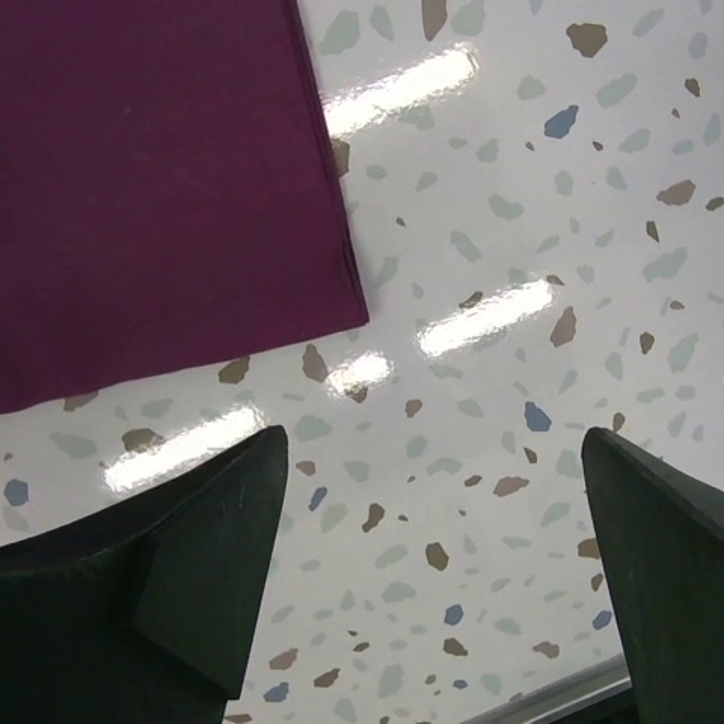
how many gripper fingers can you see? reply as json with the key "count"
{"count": 2}
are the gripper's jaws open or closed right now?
they're open, with a wide gap between them.
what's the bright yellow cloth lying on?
the cloth is dark purple, on a speckled surface
how far away is the table edge strip near <549, 699> from the camera in this shot
Answer in metres. Number only.
0.404
